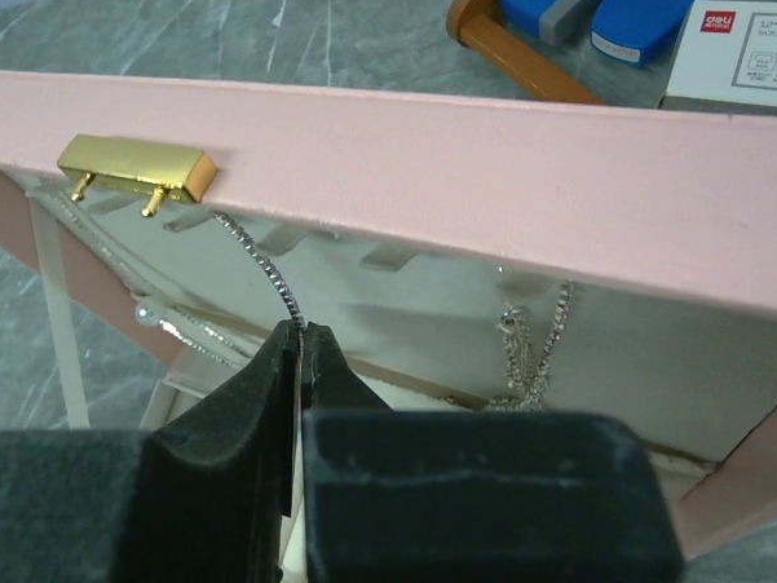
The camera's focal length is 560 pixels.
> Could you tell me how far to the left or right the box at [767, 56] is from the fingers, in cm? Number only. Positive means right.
+20.7
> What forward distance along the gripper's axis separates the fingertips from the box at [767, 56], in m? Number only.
0.158
